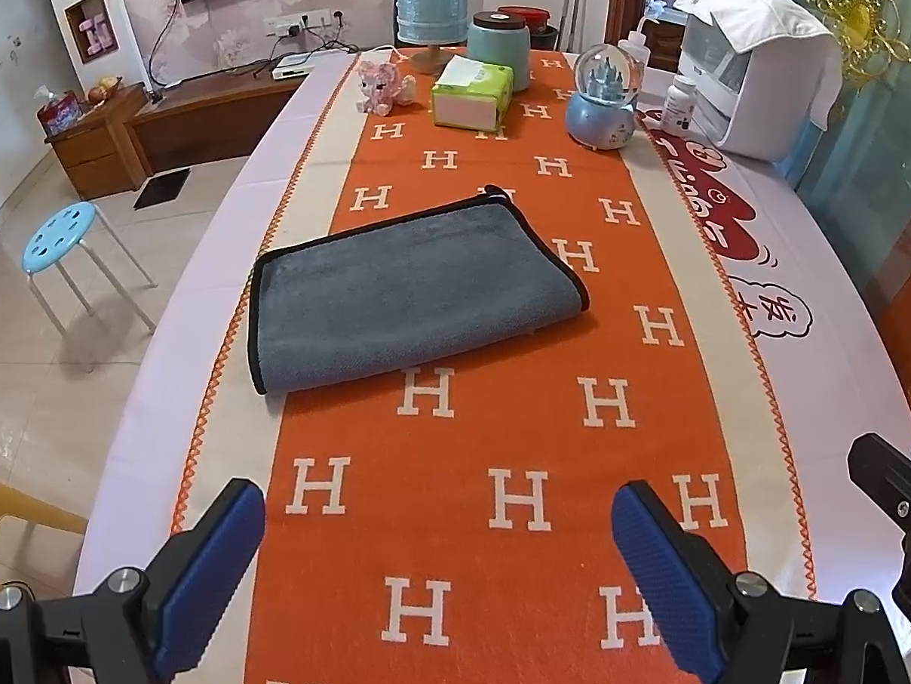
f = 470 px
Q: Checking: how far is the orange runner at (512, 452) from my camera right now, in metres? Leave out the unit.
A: 0.346
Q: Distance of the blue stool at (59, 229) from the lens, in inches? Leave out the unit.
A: 42.0
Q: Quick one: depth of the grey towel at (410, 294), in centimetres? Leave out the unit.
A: 42.5
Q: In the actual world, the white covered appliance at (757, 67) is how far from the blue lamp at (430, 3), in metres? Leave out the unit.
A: 0.552
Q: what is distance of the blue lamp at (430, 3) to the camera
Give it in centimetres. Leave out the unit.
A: 64.2
